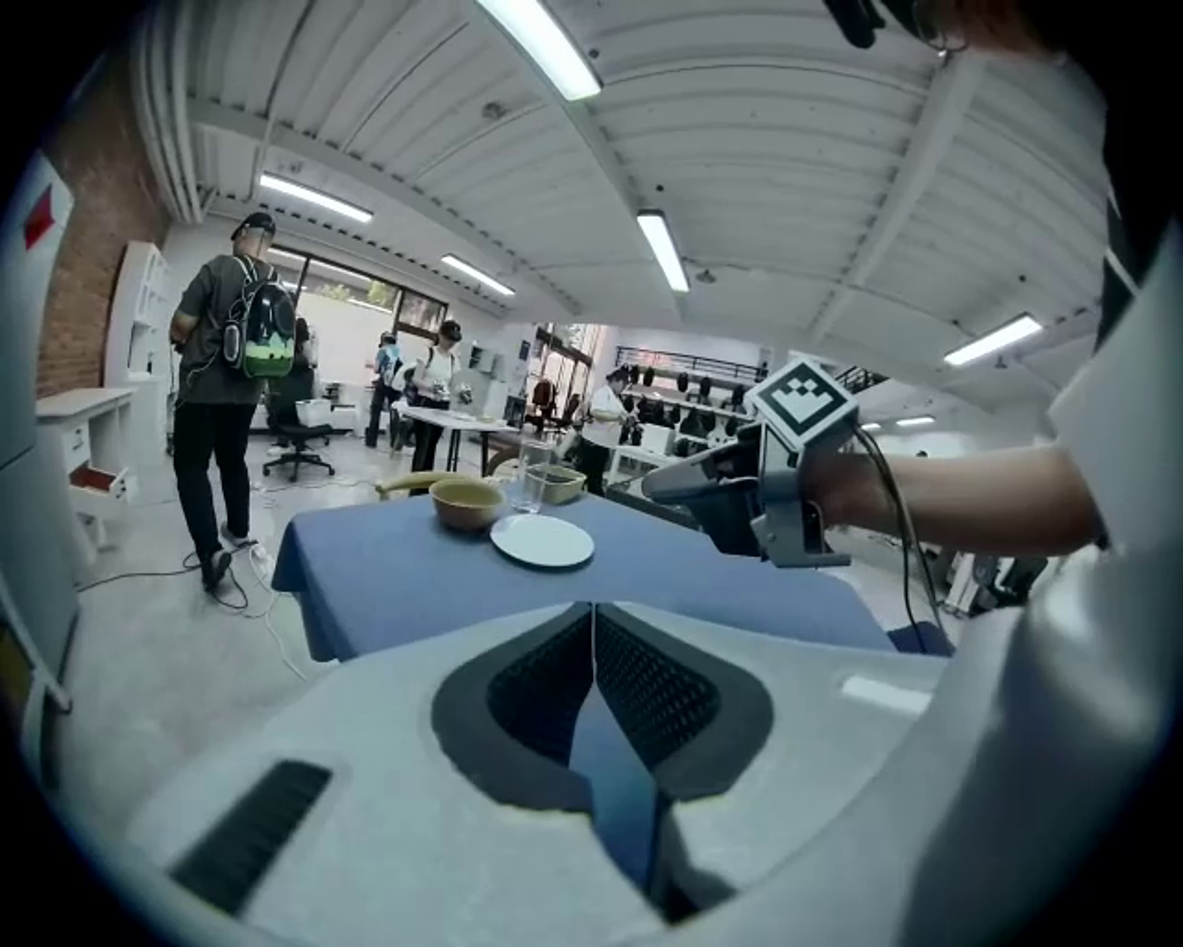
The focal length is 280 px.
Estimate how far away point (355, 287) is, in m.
2.949
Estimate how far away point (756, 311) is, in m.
3.117
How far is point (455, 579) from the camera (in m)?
0.282
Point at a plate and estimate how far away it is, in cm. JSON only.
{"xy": [536, 541], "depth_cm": 40.2}
